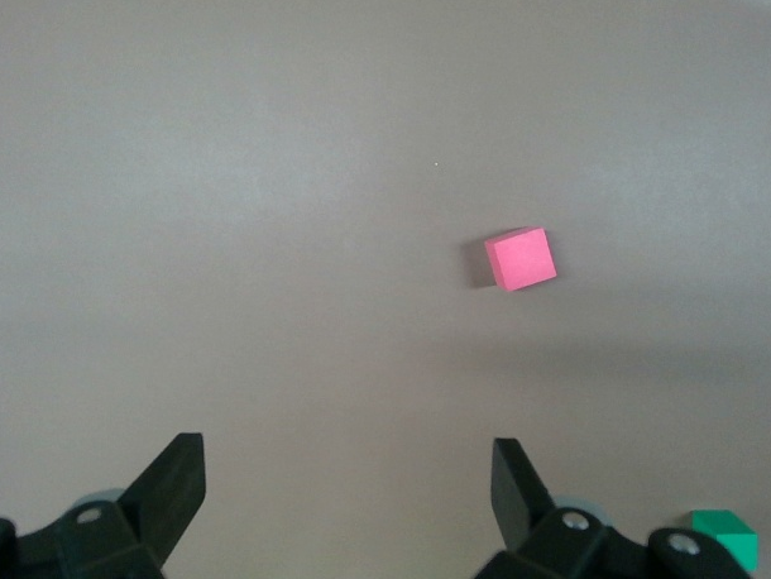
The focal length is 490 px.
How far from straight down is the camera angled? 8°
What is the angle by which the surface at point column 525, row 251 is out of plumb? 88°
